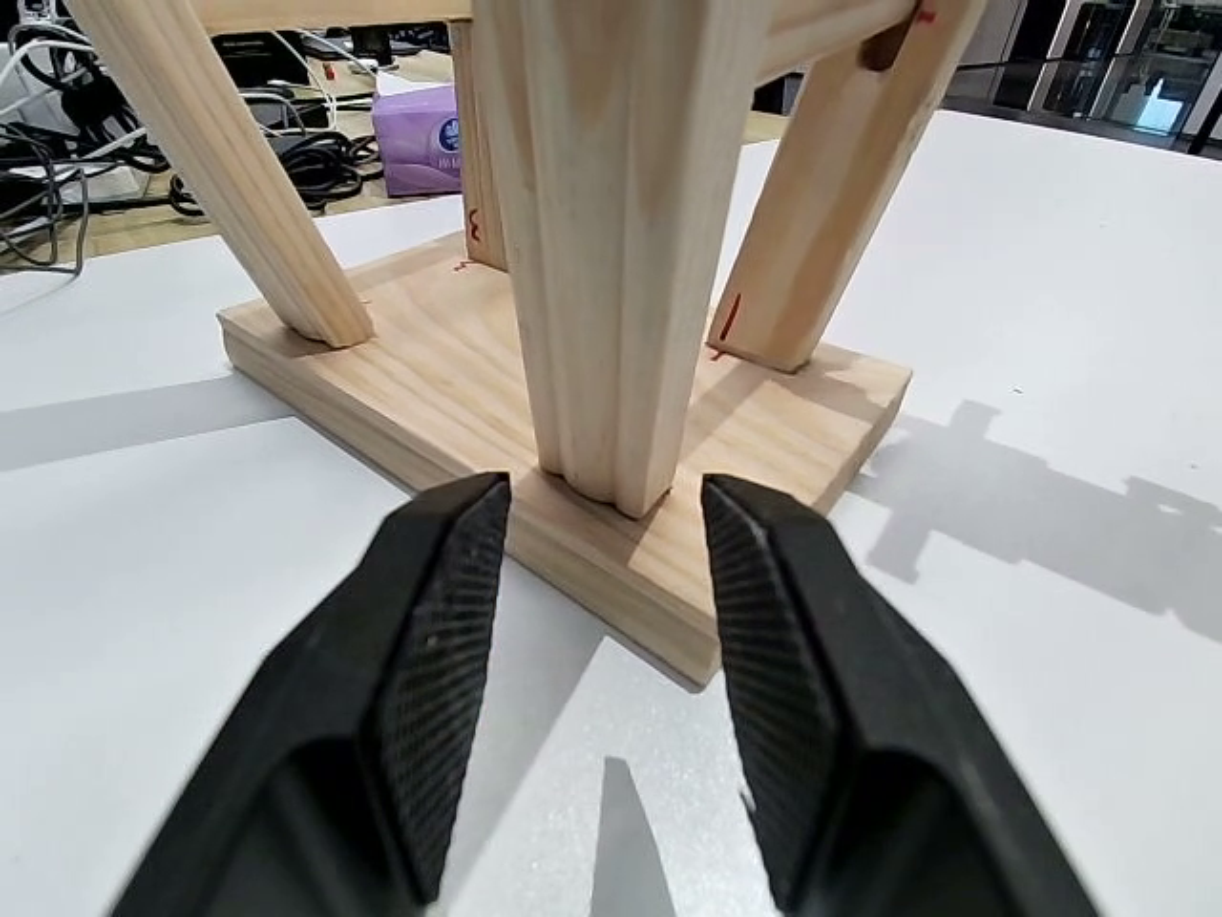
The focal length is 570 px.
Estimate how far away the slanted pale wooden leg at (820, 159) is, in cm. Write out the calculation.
True span ≈ 3.8 cm
Edges: (782, 140), (890, 195)
Apparent span = √((890 - 782)² + (195 - 140)²) = 121 px
Depth = focal length × true span / apparent span = 570 × 3.8 / 121 = 17.9 cm
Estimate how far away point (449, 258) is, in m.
0.278
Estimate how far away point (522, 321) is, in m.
0.128
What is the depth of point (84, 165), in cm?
42.9
